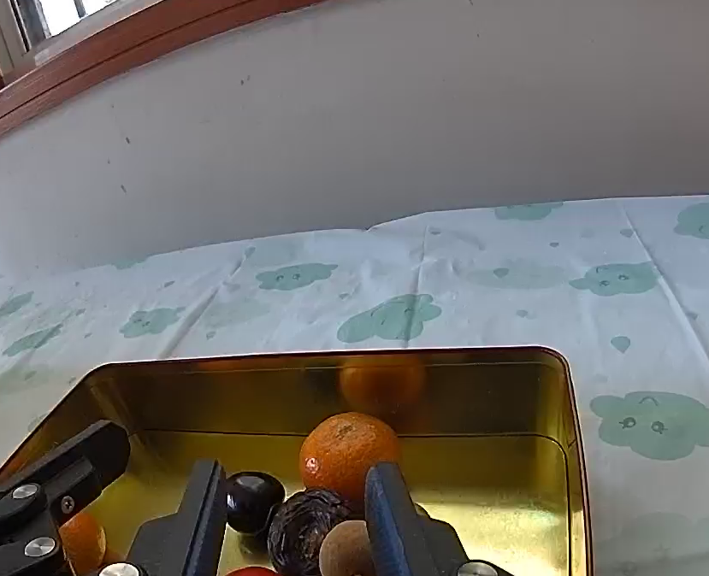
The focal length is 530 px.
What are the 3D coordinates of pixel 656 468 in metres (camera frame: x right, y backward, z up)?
(0.127, -0.183, -0.070)

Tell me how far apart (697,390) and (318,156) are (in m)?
0.479

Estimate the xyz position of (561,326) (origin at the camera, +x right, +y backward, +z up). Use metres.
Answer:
(0.119, -0.286, -0.020)

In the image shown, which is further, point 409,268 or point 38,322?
point 38,322

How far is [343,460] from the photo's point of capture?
190mm

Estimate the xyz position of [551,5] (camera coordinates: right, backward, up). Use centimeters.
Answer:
(20.4, -45.1, 28.7)

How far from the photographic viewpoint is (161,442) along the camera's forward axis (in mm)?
263

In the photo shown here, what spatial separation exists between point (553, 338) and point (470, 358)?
0.103 metres

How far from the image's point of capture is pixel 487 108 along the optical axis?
20.51 inches

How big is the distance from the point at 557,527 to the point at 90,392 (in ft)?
0.764

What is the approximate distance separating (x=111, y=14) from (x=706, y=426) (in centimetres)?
82.7

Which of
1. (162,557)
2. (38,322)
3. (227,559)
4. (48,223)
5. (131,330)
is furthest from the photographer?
(48,223)

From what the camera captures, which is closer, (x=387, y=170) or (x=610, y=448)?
(x=610, y=448)

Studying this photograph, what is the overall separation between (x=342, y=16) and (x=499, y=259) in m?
0.322

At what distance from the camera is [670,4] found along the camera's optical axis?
0.409 m

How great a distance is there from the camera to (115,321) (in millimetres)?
429

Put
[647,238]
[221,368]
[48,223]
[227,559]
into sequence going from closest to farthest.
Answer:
[227,559] < [221,368] < [647,238] < [48,223]

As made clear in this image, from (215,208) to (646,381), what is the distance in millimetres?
562

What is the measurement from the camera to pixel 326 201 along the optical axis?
24.43 inches

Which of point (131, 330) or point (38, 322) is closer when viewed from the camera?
point (131, 330)

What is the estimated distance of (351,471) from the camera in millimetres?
188

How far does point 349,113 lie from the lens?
0.563m

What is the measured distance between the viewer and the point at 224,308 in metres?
0.401
